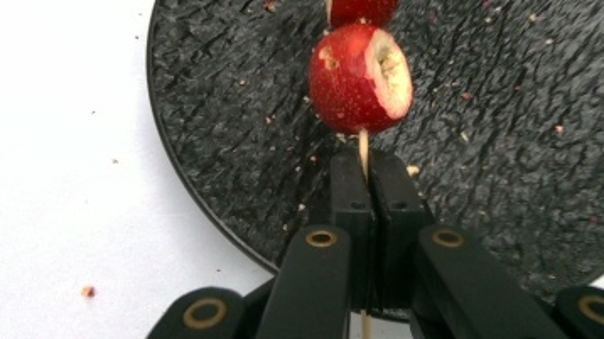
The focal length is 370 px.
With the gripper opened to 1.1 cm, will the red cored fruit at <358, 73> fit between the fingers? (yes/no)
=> No.
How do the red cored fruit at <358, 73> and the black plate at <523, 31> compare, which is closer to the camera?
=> The red cored fruit.
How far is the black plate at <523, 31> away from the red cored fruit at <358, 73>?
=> 120 mm.
